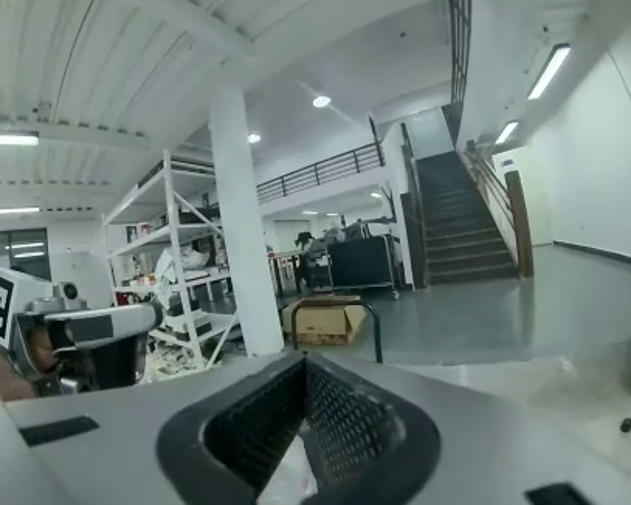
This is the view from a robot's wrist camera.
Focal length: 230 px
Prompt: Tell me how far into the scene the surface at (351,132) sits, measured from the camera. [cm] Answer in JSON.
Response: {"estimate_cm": 760.6}

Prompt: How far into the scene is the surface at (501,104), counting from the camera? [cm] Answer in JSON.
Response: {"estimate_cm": 282.5}

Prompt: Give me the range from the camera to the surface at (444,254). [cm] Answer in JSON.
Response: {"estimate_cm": 331.9}

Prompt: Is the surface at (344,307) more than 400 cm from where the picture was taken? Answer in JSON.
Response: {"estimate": false}

